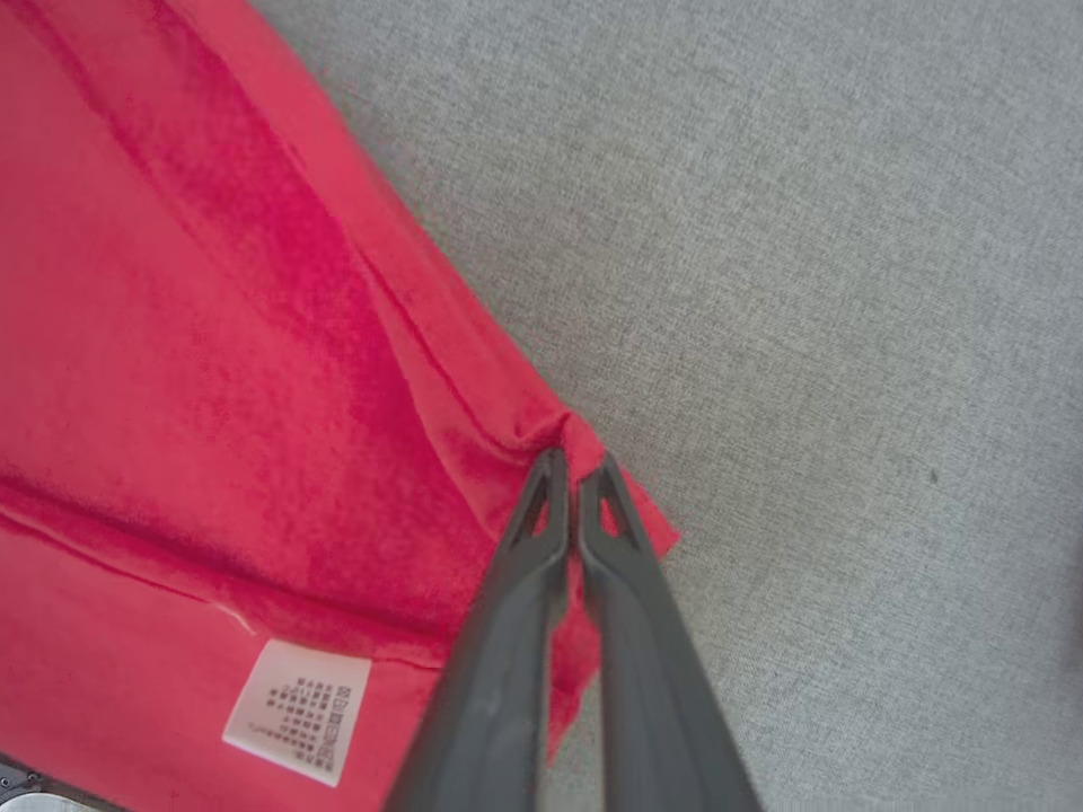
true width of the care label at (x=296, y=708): 0.025 m.
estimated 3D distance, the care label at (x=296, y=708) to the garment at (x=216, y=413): 0.071 m.
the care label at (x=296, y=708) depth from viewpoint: 0.118 m.
